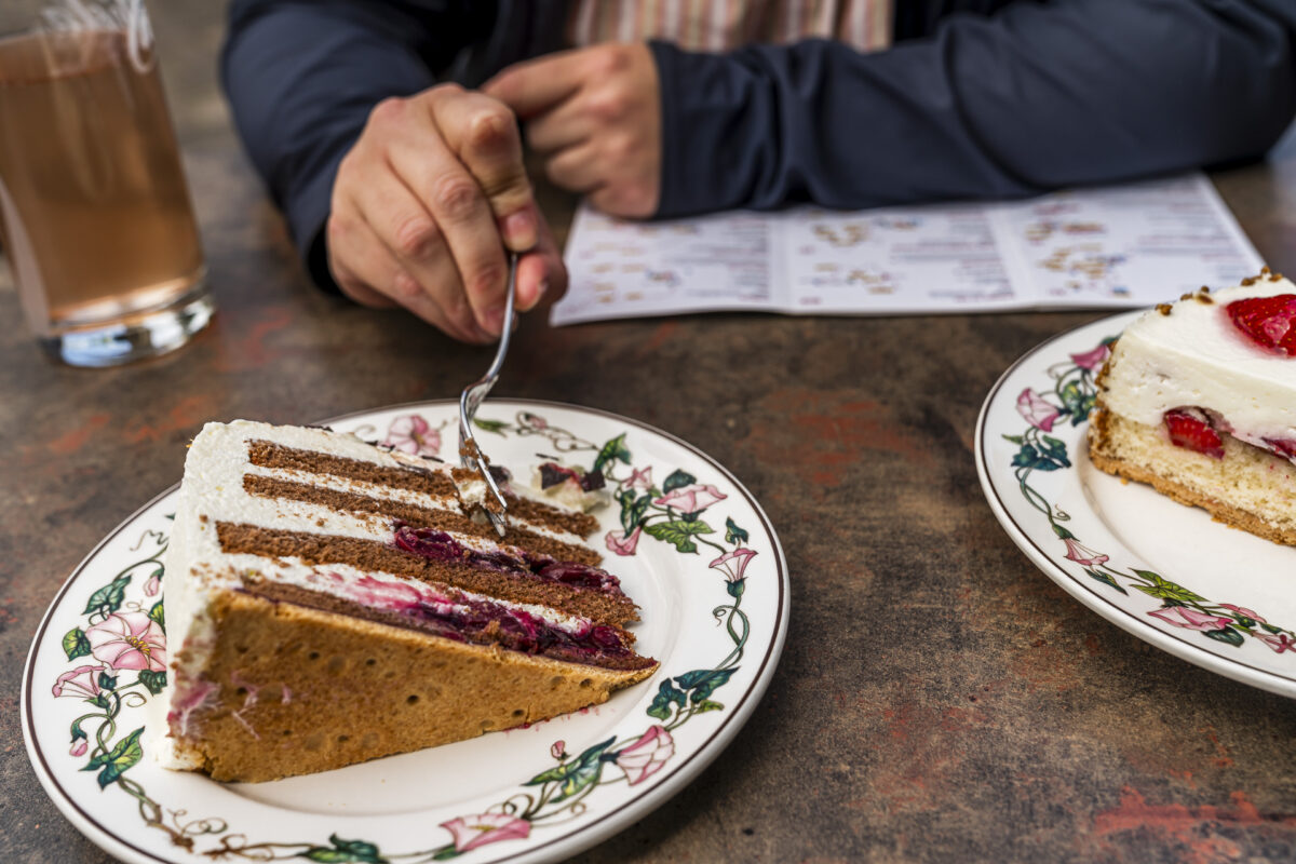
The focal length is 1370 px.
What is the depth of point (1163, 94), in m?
0.635
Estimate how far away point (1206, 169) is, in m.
0.687
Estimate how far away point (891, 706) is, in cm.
37.8
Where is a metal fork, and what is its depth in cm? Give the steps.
Location: (474, 403)
Endpoints: (495, 530), (511, 253)
Apparent span = sqrt((511 - 495)^2 + (530 - 253)^2) = 277 px
Real span: about 9.4 cm
Depth = focal length * real span / apparent span = 1370 * 9.4 / 277 = 46.5 cm
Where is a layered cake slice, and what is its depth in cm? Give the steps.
Location: (369, 608)
Endpoints: (167, 592), (634, 619)
Apparent span = sqrt((634 - 167)^2 + (619 - 592)^2) = 468 px
Real span: about 12.7 cm
Depth = focal length * real span / apparent span = 1370 * 12.7 / 468 = 37.2 cm
